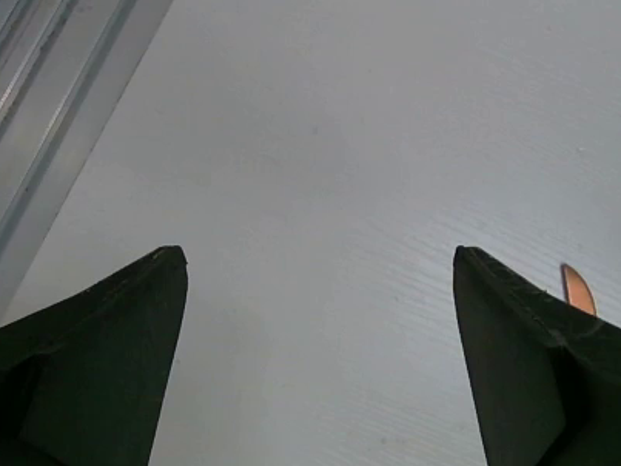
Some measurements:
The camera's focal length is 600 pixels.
The depth of the surface at x=273, y=366 is 31cm.
The distance between the lens and the surface at x=563, y=428 is 8cm.
The vector from the surface at x=427, y=77 to the surface at x=563, y=428 has a length of 28cm.
A string stretched from the surface at x=459, y=57 to the surface at x=2, y=156 would measure 26cm.
